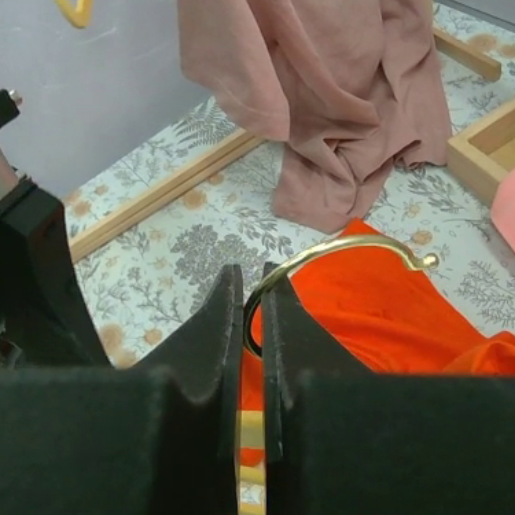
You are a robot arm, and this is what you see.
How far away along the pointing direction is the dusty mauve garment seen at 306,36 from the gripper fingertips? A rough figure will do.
The remaining forward travel before the fingers are even with the dusty mauve garment seen at 306,36 is 0.36 meters.
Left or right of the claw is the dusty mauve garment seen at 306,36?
To center on the dusty mauve garment seen at 306,36, the arm must translate right.
